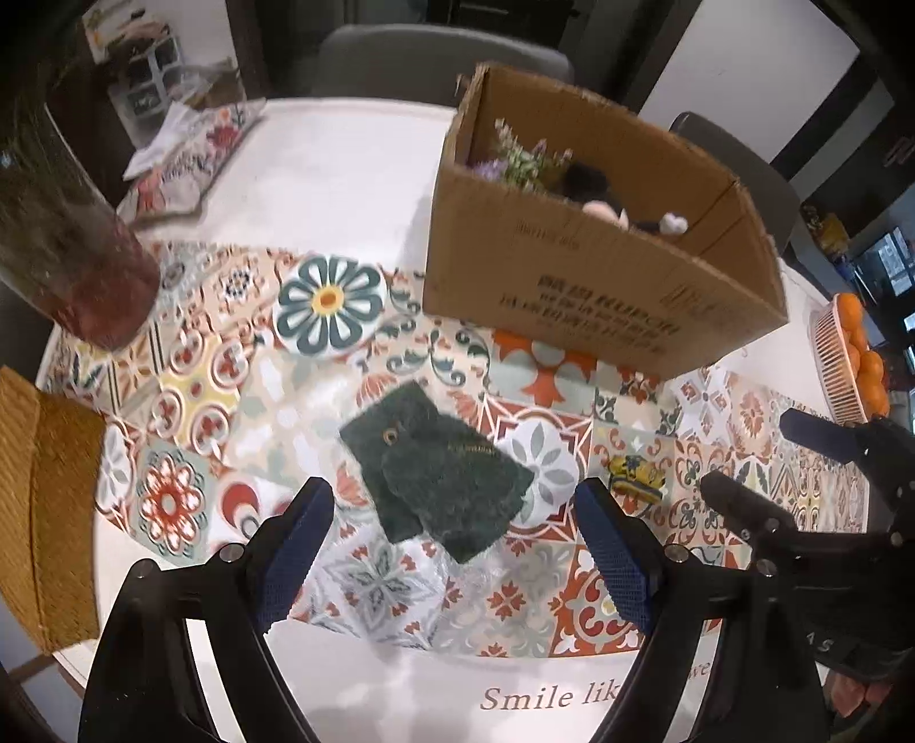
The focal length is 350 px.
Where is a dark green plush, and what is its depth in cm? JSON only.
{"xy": [446, 480], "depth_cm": 19.8}
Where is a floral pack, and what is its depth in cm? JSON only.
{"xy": [217, 143], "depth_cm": 27.0}
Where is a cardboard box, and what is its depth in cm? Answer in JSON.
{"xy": [519, 262], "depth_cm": 18.9}
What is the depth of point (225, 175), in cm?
30.2
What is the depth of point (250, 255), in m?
0.275
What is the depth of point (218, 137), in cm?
26.9
